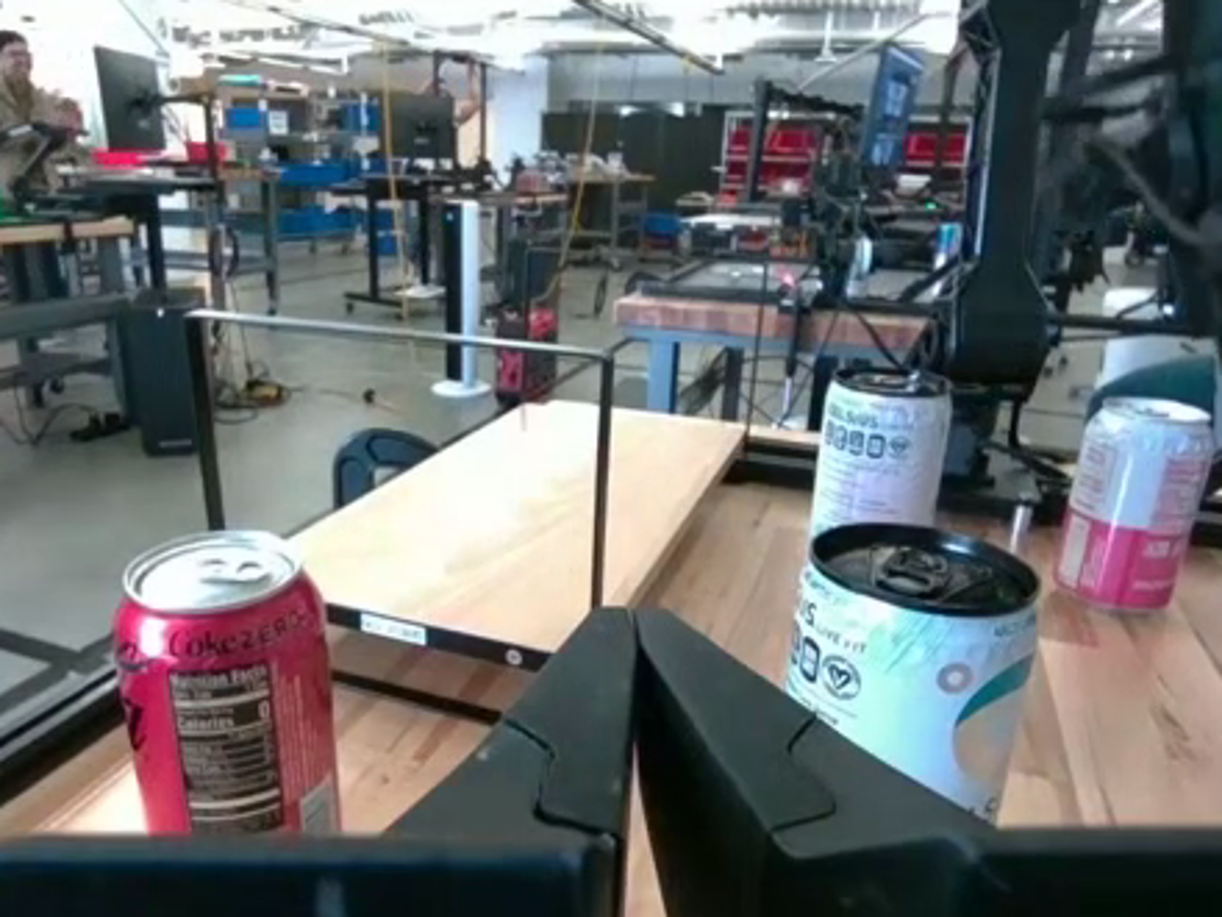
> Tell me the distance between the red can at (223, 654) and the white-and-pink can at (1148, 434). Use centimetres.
Straight line: 51.5 centimetres.
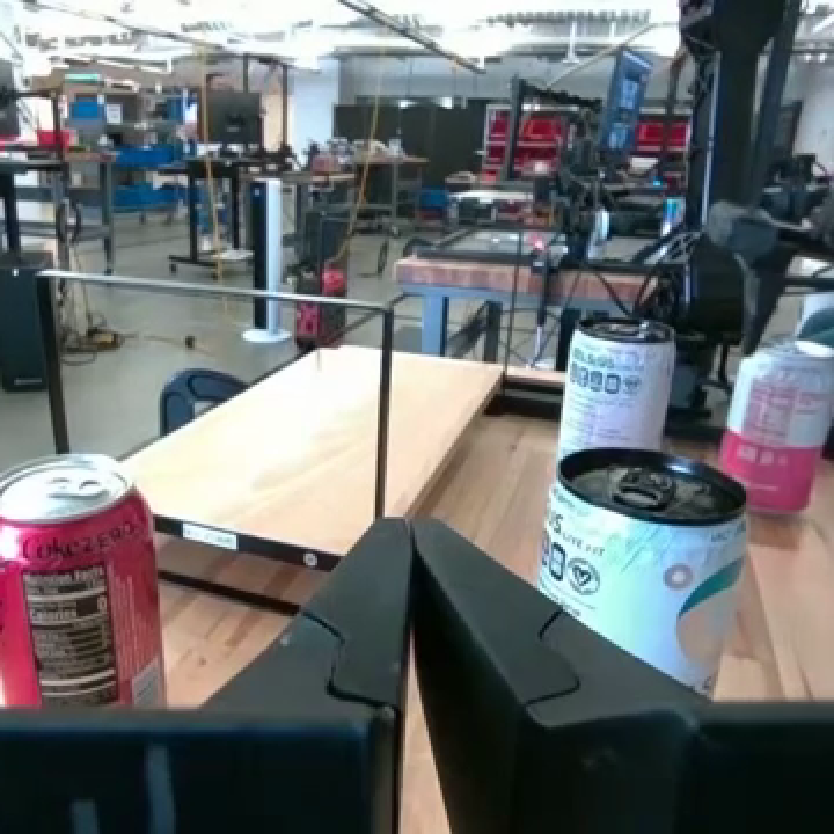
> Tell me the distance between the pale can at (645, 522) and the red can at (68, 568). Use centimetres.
Straight line: 19.1 centimetres.
